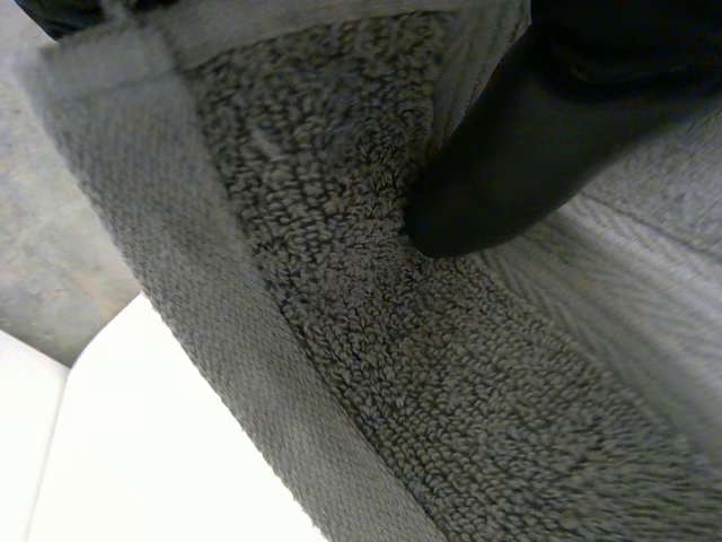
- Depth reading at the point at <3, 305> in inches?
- 19.6 inches
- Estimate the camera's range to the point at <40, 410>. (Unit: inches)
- 17.2 inches
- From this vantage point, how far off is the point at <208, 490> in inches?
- 9.5 inches
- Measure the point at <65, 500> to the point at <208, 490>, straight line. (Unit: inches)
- 6.6 inches
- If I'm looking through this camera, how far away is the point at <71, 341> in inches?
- 21.4 inches
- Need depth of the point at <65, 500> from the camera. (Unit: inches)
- 12.9 inches
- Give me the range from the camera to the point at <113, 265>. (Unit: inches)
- 21.1 inches
